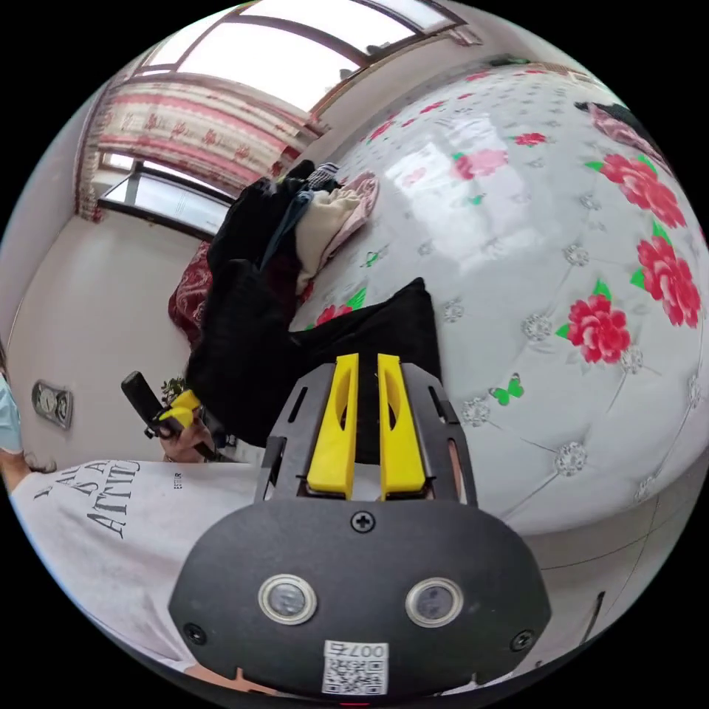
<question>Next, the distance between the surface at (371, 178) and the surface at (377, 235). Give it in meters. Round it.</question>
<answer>0.36 m</answer>
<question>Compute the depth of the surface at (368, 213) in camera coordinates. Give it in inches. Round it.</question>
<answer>22 in</answer>
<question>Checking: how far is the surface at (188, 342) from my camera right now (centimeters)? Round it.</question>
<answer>163 cm</answer>
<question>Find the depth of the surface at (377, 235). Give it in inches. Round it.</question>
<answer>20 in</answer>
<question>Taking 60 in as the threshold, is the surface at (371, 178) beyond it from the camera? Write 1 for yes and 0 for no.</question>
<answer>0</answer>
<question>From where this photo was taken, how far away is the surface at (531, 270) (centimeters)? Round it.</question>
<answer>22 cm</answer>
